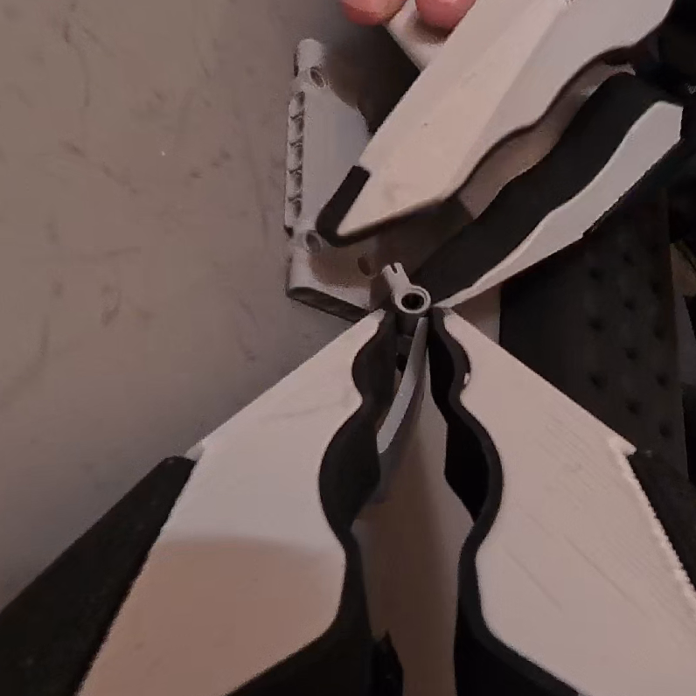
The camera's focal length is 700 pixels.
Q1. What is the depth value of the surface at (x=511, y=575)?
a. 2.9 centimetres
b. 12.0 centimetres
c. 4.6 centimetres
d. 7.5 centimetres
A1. d

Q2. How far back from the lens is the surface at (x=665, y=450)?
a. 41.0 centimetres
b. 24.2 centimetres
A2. b

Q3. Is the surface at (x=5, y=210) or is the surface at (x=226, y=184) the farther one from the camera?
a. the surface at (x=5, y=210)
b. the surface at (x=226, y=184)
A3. b

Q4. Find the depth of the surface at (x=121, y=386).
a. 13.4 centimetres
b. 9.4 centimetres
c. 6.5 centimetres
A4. a

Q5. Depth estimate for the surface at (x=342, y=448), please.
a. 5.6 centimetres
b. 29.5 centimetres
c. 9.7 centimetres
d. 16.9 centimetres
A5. c

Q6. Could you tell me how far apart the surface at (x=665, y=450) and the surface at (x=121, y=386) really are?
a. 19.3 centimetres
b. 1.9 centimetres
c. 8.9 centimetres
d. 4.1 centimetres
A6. a

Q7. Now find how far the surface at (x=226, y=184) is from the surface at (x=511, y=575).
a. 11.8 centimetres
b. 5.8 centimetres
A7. a

